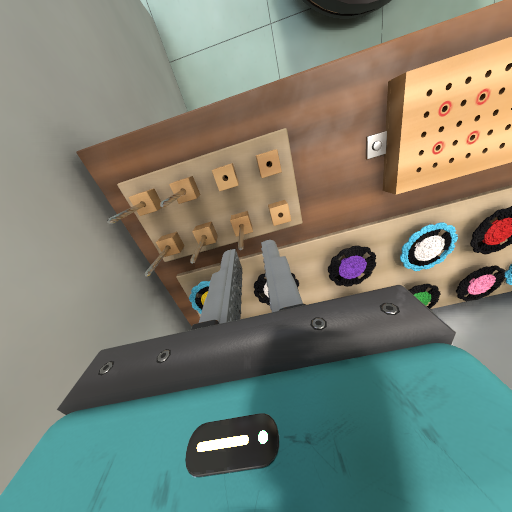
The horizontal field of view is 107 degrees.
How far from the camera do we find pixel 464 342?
0.302 metres

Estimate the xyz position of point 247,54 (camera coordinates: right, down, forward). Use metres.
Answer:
(-0.032, -0.768, 0.721)

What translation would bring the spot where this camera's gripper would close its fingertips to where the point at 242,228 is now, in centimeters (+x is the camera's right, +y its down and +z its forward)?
(-1.2, -3.1, 6.2)

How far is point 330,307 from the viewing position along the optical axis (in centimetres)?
6.1

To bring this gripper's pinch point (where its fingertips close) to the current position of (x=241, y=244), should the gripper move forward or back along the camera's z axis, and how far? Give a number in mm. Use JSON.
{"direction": "forward", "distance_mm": 25}

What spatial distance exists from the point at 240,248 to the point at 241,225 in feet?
0.185

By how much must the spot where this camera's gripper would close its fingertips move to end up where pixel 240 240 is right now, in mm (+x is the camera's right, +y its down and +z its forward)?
(-12, -15, 32)

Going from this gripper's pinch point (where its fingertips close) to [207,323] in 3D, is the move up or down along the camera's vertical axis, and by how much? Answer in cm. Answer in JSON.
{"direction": "down", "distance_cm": 2.9}

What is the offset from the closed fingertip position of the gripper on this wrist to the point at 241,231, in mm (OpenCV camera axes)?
(-12, -26, 53)

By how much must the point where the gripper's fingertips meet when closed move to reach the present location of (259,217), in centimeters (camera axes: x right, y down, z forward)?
(0.8, -4.9, 9.0)

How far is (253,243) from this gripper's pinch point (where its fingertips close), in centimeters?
11.9

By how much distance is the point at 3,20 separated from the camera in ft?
0.599

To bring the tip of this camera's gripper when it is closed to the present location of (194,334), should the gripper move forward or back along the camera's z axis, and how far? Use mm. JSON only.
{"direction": "back", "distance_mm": 87}

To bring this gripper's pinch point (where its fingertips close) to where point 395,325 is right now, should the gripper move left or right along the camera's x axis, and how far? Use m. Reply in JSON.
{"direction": "right", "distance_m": 0.041}

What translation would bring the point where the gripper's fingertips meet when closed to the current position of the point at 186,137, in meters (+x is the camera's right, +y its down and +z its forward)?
(-0.072, -0.128, 0.052)

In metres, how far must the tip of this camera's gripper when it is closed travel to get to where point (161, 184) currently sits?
0.149

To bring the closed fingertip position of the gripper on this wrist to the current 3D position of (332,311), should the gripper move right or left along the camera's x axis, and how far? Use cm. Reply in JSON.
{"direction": "right", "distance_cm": 2.8}

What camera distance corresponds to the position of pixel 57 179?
19.3 centimetres
